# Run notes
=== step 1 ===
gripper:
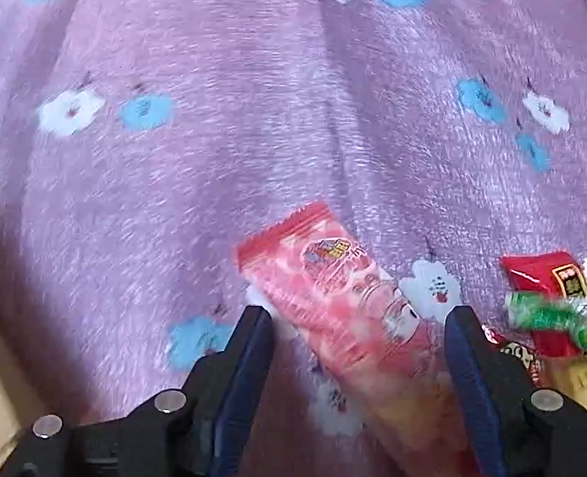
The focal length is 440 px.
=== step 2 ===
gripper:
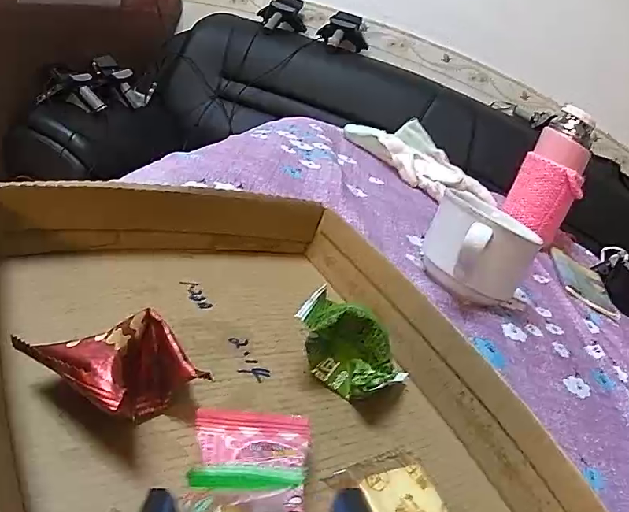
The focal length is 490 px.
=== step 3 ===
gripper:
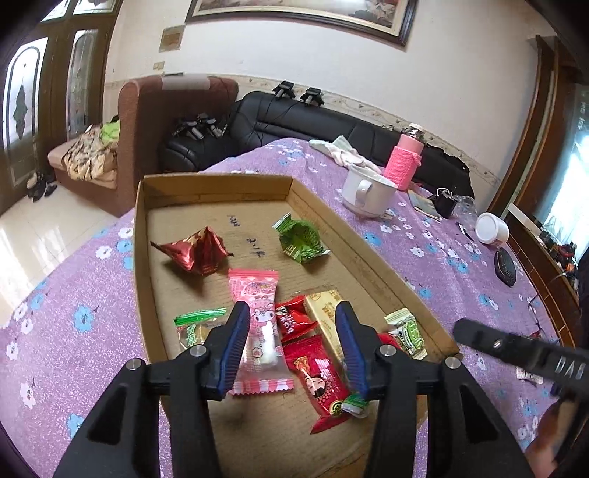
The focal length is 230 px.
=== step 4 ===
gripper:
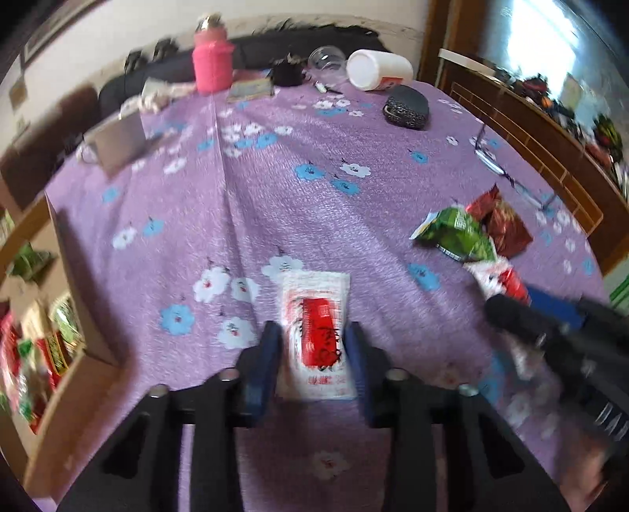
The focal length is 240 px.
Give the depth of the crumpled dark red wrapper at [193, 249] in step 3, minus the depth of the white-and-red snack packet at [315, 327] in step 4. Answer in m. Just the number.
0.040
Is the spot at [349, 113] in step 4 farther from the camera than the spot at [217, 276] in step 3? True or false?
True
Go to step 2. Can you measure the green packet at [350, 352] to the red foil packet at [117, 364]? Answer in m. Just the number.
0.106
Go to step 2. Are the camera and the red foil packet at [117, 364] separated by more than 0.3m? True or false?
False
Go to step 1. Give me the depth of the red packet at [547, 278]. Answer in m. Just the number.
0.136
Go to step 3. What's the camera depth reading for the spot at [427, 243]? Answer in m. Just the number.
0.346
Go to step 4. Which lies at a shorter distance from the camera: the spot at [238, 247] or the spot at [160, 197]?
spot at [238, 247]
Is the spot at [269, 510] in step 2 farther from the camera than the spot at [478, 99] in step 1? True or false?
False
